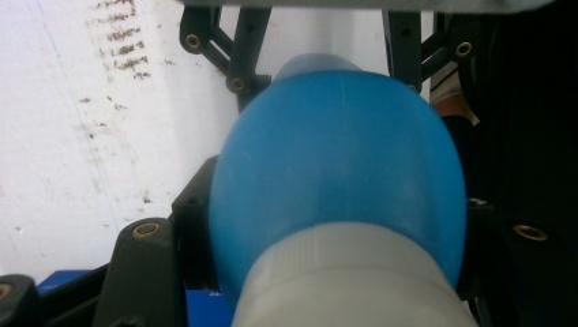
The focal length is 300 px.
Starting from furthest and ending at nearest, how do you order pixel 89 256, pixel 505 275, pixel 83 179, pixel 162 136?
pixel 89 256, pixel 83 179, pixel 162 136, pixel 505 275

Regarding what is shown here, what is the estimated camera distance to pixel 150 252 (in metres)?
0.065

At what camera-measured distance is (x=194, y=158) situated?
0.861 feet

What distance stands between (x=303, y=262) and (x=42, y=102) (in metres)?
0.308

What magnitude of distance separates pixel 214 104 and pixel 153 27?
0.241 feet

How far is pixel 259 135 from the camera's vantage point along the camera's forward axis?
7.2cm

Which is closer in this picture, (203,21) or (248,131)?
(248,131)

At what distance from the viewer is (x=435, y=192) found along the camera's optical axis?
0.067m

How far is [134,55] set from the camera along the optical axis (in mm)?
236

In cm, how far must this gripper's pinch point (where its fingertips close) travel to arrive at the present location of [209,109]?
16.2

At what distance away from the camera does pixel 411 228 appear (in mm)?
64

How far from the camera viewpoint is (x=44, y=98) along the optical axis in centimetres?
25.6

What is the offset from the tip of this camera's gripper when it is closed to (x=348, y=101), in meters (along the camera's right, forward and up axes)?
(0.004, -0.042, 0.021)

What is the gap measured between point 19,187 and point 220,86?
0.233 metres

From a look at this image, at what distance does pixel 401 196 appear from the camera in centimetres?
6.5

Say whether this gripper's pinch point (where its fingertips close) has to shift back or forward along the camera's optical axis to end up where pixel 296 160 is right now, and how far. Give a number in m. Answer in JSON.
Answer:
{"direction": "back", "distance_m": 0.045}

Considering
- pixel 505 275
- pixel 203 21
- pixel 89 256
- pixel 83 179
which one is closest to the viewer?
pixel 505 275

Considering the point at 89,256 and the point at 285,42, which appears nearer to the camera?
the point at 285,42

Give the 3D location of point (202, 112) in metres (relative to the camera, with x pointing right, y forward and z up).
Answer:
(-0.072, 0.248, 0.043)

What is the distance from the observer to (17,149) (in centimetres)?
27.5

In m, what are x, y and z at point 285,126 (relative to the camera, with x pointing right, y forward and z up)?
(-0.001, 0.070, 0.009)

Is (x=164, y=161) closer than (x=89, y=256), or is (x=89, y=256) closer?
(x=164, y=161)

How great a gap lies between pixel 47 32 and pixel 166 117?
0.114 meters

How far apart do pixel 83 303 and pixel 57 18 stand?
260 mm

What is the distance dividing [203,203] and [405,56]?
0.074 m

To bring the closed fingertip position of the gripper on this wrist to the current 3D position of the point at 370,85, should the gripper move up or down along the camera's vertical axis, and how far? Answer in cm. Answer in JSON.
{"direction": "up", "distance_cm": 2.6}

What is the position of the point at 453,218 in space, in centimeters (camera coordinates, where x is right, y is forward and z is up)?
(3.9, 6.9, -1.3)
